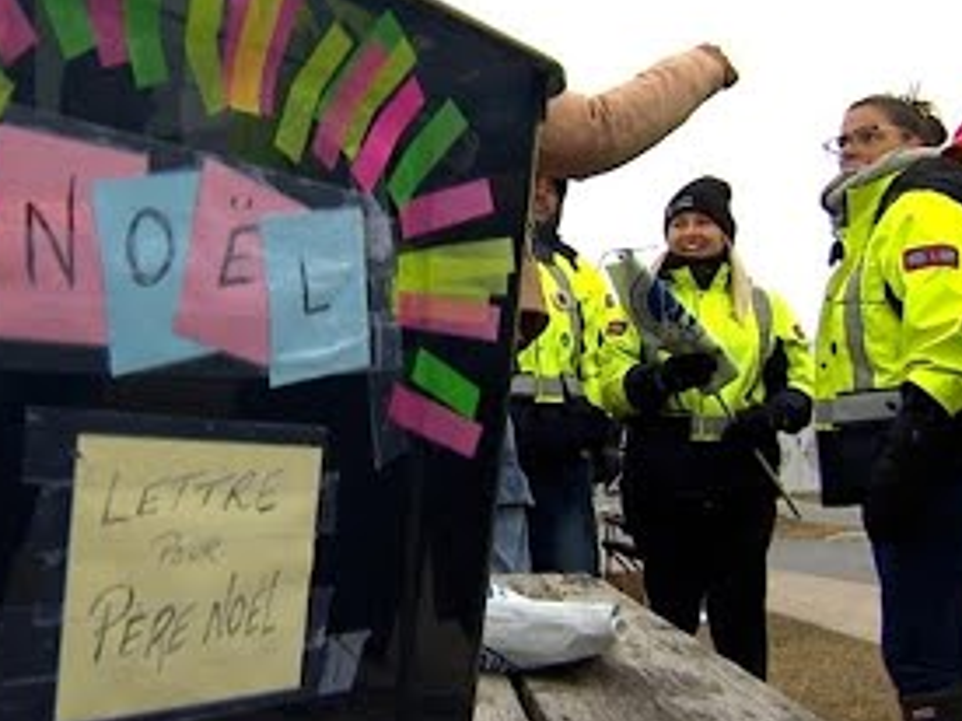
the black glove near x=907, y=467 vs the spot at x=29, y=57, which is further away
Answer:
black glove near x=907, y=467
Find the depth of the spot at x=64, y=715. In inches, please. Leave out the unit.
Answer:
33.0
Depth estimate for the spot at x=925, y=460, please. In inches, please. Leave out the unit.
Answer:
101.9
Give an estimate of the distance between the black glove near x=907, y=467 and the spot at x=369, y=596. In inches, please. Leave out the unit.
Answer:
64.9
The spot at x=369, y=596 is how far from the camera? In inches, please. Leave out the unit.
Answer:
40.2
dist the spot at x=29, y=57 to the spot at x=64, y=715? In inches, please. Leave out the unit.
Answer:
11.6
